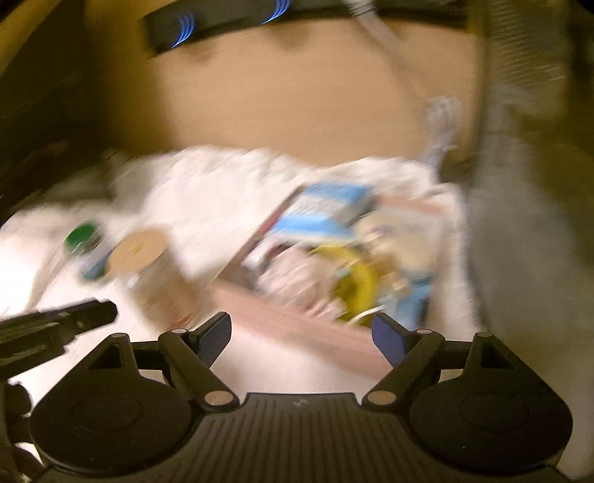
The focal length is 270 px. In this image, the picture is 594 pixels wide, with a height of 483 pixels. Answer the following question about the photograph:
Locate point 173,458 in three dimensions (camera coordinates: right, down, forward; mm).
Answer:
(-24, 38, 36)

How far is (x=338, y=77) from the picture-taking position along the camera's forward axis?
334 mm

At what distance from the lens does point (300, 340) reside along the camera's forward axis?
233 millimetres

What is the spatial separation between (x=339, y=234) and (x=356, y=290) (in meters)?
0.06

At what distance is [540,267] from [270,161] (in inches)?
15.58

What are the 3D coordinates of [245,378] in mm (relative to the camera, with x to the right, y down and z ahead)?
(-56, 125, 243)

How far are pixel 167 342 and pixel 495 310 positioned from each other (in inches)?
10.86

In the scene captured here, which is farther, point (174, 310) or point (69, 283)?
point (69, 283)

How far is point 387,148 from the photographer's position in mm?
381

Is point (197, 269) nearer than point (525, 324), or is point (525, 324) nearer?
point (525, 324)

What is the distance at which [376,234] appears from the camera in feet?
0.93

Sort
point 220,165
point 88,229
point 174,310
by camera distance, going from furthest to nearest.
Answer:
1. point 220,165
2. point 88,229
3. point 174,310

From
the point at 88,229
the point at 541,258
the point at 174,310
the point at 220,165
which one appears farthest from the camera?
the point at 220,165

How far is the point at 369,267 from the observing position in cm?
23.4

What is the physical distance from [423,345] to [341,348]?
0.465 ft

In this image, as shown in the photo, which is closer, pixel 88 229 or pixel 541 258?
pixel 541 258

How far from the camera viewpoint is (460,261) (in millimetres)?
287

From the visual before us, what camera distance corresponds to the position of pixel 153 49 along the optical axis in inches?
13.17

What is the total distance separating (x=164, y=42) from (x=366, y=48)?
0.31 metres

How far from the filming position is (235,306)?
0.25 metres

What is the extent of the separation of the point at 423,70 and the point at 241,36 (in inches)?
10.33

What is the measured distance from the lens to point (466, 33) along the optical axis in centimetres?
23.4

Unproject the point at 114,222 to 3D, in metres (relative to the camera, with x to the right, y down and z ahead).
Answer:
(-0.375, -0.049, 0.461)
